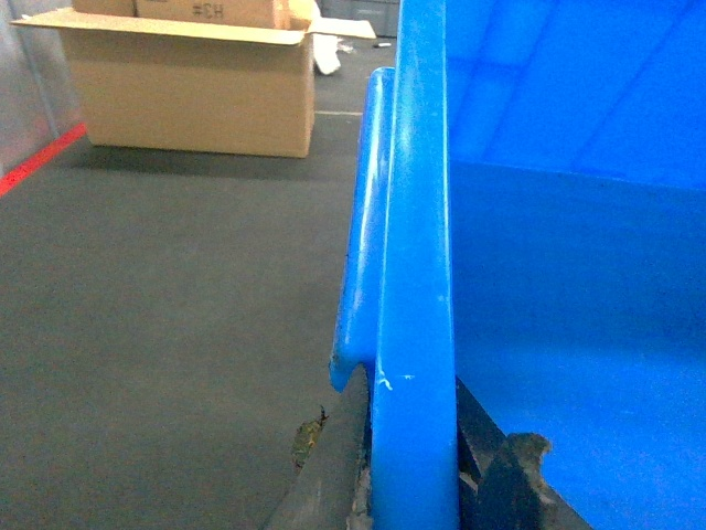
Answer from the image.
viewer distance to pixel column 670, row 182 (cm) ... 32
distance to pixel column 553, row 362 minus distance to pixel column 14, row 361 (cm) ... -27
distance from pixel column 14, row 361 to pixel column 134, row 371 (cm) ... 19
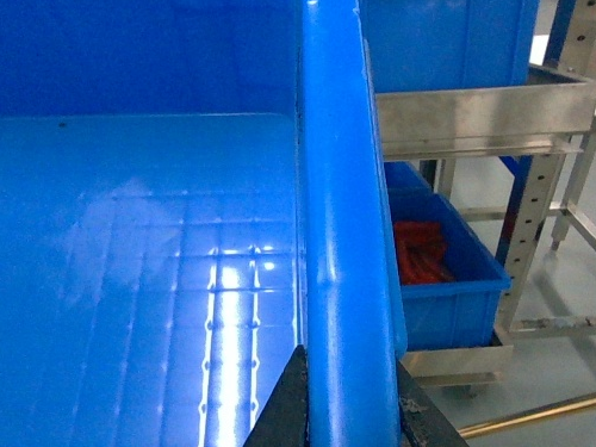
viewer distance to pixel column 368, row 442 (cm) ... 7
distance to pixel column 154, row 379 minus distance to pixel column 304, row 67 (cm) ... 11
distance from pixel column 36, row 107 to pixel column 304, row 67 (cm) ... 26
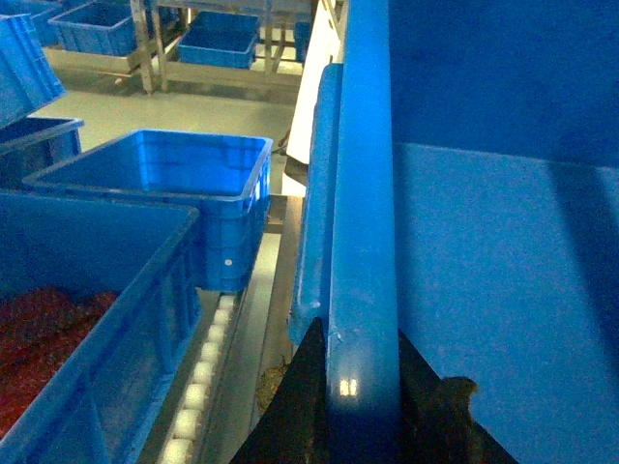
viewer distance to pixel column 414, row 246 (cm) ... 30
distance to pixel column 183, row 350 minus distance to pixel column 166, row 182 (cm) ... -44
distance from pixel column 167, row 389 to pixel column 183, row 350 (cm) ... 6
